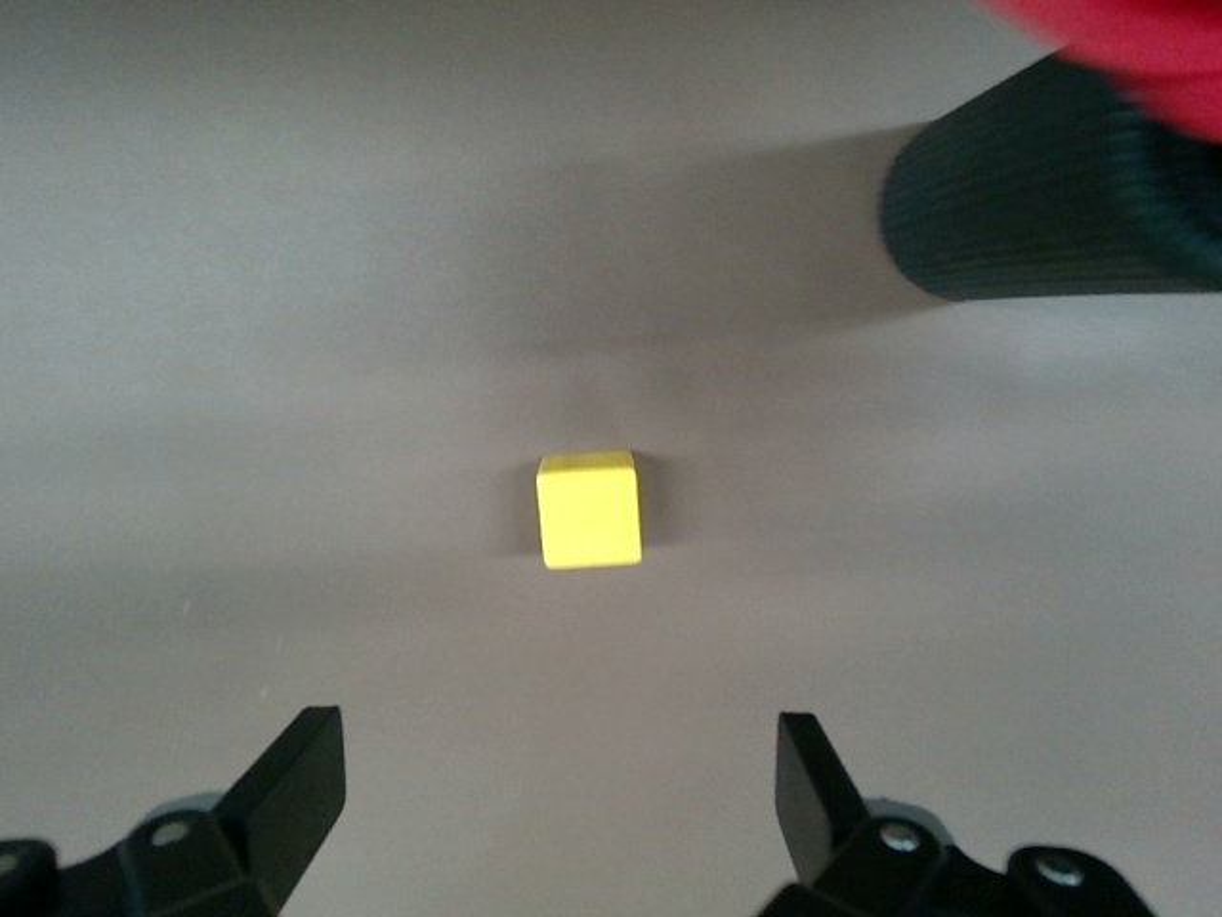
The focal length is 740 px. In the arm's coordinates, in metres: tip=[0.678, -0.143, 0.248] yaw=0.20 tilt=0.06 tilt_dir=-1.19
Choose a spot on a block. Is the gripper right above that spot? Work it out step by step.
Block: at (589, 509)
Spot straight below the gripper: (585, 508)
Error right in the picture ≈ 0.002 m
Error up in the picture ≈ 0.000 m
Picture right, in the arm's axes = (cos(yaw), sin(yaw)) = (cos(0.20), sin(0.20)) = (0.980, 0.199)
Picture up, in the arm's axes = (-sin(yaw), cos(yaw)) = (-0.199, 0.980)
Move = error right × picture right + error up × picture up = 0.002 × (0.980, 0.199) + 0.000 × (-0.199, 0.980) = (0.002, 0.000) m
Target = tip + move = (0.678, -0.143) + (0.002, 0.000) = (0.680, -0.143) m
Distance to move = √(0.002² + 0.000²) = 0.002 m
Lined up (within 0.02 m)? 0.002 < 0.02, so yes
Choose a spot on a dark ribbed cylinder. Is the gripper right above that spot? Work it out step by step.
Dark ribbed cylinder: at (1041, 191)
Spot straight below the gripper: (585, 508)
Error right in the picture ≈ 0.161 m
Error up in the picture ≈ 0.134 m
Picture right, in the arm's axes = (cos(yaw), sin(yaw)) = (cos(0.20), sin(0.20)) = (0.980, 0.199)
Picture up, in the arm's axes = (-sin(yaw), cos(yaw)) = (-0.199, 0.980)
Move = error right × picture right + error up × picture up = 0.161 × (0.980, 0.199) + 0.134 × (-0.199, 0.980) = (0.131, 0.163) m
Target = tip + move = (0.678, -0.143) + (0.131, 0.163) = (0.809, 0.020) m
Distance to move = √(0.131² + 0.163²) = 0.209 m
Lined up (within 0.02 m)? 0.209 ≥ 0.02, so no
